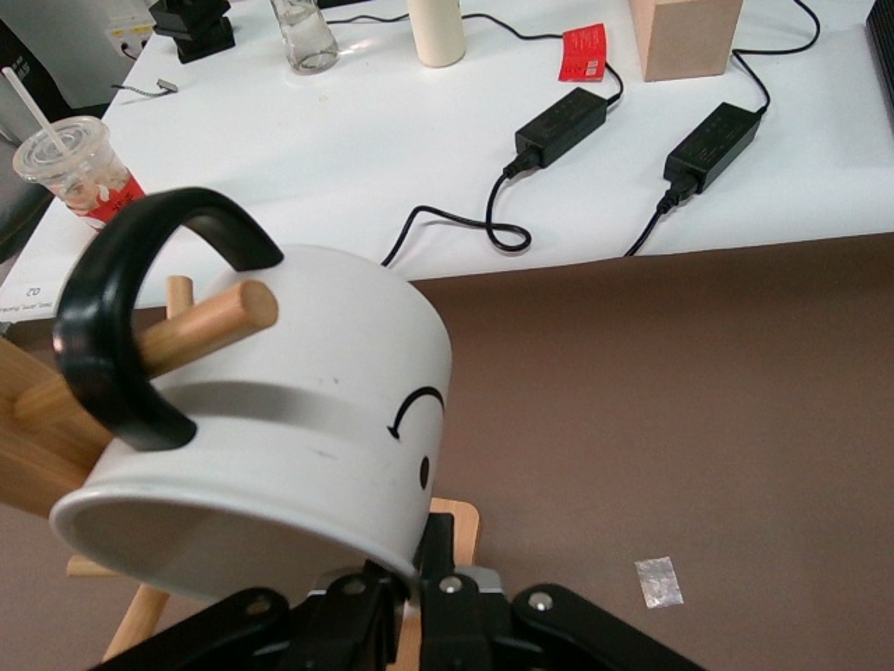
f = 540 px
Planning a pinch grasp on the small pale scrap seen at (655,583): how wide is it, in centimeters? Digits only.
2.4
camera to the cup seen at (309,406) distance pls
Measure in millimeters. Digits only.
118
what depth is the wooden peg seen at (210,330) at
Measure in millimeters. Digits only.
95
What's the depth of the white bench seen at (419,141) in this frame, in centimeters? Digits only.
66.3
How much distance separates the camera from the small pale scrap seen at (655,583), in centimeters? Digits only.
35.9
